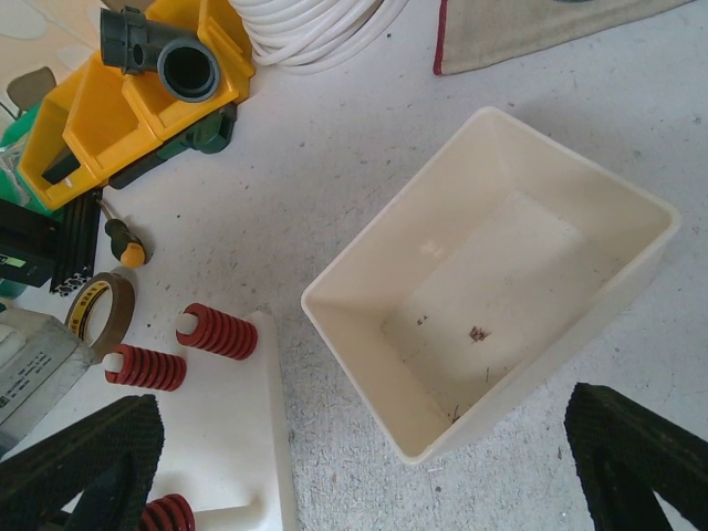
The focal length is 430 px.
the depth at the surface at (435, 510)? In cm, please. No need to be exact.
23 cm
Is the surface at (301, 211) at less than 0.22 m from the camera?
no
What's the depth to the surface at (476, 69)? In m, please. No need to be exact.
0.32 m
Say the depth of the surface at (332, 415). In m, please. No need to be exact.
0.28 m
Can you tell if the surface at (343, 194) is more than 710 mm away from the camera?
no
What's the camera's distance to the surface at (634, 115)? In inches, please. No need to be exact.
10 in
